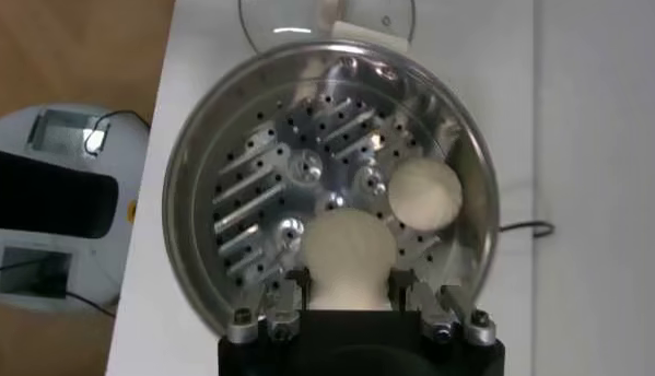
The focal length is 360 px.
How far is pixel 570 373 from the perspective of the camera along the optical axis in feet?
1.49

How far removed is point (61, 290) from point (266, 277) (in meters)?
0.89

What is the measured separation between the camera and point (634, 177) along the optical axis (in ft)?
1.37

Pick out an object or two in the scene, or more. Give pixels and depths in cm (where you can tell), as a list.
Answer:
- held baozi [348,255]
- perforated tray [262,196]: 37.6 cm

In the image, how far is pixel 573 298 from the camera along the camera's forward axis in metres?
0.47

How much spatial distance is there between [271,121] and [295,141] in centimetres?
3.4

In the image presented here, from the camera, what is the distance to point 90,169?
3.356ft

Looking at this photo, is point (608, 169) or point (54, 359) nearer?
point (608, 169)

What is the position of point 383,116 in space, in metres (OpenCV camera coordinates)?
(0.063, -0.080, 0.408)

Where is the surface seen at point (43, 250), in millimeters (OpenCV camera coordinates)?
(-756, 167, 963)

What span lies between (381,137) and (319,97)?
0.263ft

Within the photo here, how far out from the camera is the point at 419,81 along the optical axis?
0.35 metres

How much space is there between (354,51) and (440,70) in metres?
0.29

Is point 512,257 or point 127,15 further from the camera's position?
point 127,15

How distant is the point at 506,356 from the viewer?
0.52 m

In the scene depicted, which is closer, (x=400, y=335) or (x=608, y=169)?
(x=400, y=335)

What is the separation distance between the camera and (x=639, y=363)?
37.5cm

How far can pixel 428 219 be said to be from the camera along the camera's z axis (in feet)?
1.20
